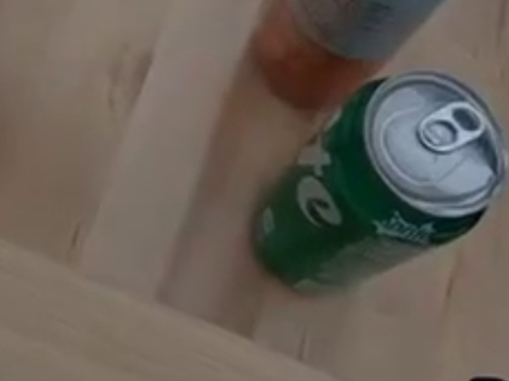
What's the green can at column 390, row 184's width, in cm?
Roughly 5.8 cm
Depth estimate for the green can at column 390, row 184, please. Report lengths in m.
Roughly 0.243 m
